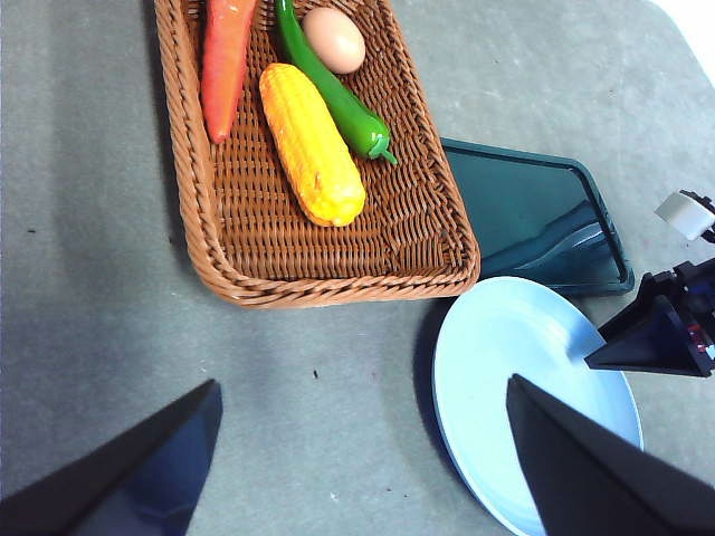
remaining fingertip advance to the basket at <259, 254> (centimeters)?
21
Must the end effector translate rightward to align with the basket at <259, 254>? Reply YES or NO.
NO.
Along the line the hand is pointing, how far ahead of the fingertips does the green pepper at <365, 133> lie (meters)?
0.29
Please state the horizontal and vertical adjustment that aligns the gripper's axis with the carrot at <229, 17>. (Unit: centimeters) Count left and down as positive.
[+10, -11]
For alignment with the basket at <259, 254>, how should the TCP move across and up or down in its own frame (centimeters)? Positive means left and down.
[+7, +4]
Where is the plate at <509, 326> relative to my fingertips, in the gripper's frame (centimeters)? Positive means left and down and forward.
[-12, +12, +28]
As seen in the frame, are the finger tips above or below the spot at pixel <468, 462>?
Above.
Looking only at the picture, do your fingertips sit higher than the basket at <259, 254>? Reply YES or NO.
NO.
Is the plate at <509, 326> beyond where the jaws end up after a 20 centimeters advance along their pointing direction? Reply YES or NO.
YES.
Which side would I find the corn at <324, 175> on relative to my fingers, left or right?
left
